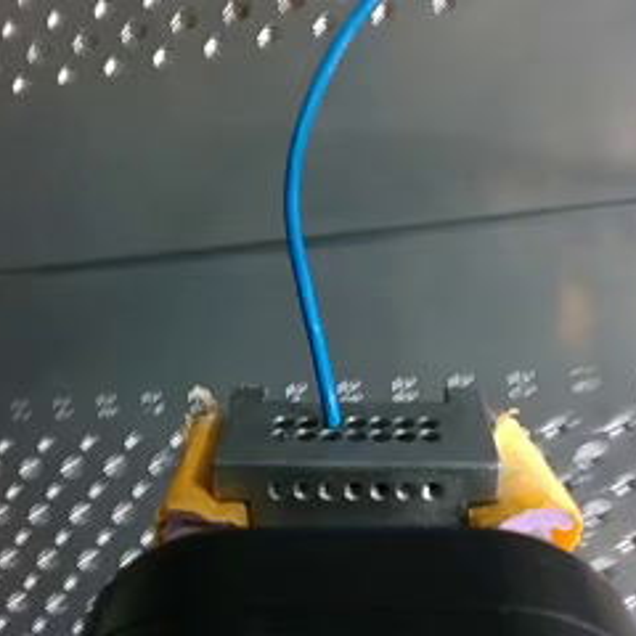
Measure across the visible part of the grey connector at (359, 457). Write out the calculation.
Real size ≈ 4.0 cm
Edges: (215, 457), (496, 457)
Size in the image = 496 - 215 = 281 px
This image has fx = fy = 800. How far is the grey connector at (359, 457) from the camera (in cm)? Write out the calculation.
Distance from the camera = focal length * real size / size in the image = 800 * 4.0 / 281 = 11.4 cm
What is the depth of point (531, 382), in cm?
26.2
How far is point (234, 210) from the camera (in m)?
0.281
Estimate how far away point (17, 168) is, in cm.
30.3
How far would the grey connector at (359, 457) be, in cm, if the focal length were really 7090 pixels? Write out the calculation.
Distance from the camera = focal length * real size / size in the image = 7090 * 4.0 / 281 = 100.9 cm
